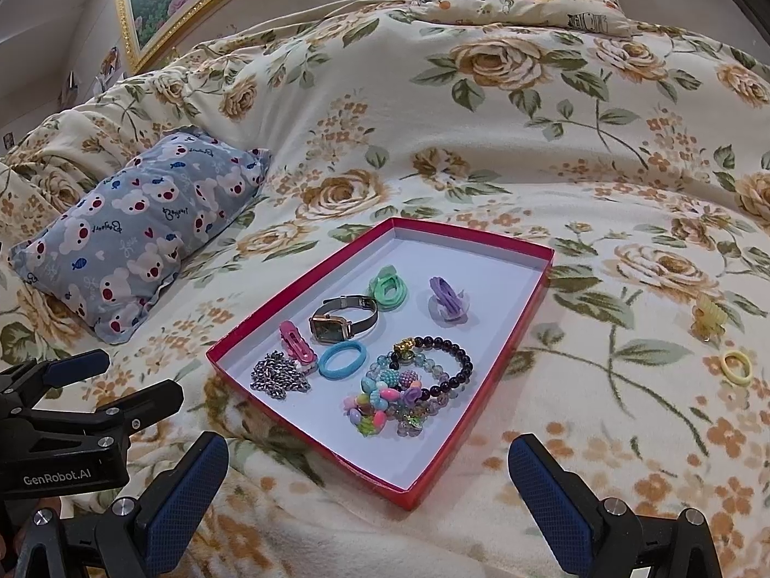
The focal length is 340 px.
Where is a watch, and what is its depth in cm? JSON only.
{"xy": [330, 330], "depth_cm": 29.1}
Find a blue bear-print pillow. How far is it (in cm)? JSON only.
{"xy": [108, 258], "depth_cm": 44.1}
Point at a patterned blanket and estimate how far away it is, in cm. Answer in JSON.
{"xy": [615, 402], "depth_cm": 18.3}
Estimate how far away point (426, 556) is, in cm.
13.0
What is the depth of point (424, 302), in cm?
31.6
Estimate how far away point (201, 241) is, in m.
0.639
